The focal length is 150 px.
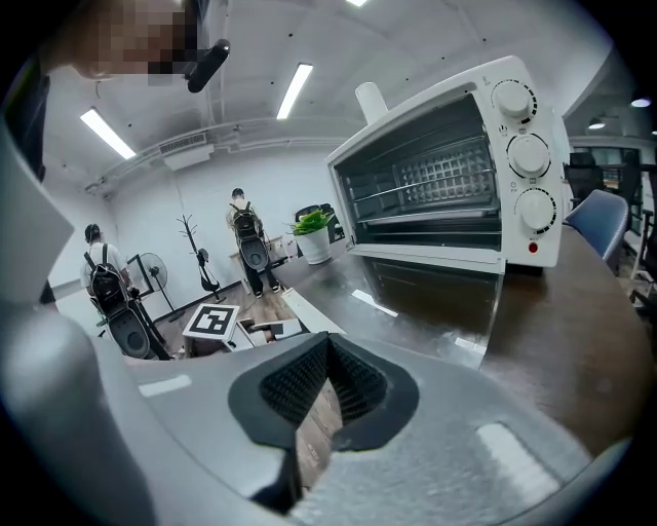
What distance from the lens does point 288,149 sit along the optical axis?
329.6 cm

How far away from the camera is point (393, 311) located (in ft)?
0.56

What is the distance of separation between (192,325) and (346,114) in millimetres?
5033

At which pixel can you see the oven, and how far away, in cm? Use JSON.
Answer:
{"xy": [452, 174], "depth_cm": 31.3}

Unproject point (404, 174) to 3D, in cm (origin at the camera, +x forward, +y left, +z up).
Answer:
(42.6, -23.6, 26.2)

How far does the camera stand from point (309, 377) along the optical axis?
3.15 inches

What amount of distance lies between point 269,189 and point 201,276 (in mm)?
2317

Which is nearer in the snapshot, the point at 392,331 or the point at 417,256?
the point at 392,331

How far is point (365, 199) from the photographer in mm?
403

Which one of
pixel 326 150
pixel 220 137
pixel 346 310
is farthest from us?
pixel 326 150

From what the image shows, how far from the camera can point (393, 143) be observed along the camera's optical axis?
0.24m

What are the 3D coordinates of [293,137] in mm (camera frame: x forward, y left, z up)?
(2968, 838, 2745)

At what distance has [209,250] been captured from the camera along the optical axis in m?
2.75

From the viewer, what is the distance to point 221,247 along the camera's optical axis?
286.0 cm

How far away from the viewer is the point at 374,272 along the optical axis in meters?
0.28

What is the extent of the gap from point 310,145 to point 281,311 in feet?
12.95

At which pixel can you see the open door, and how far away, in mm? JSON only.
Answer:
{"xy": [432, 292], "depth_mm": 174}

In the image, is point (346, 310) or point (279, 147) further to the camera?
point (279, 147)

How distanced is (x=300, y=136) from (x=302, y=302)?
4.06 metres
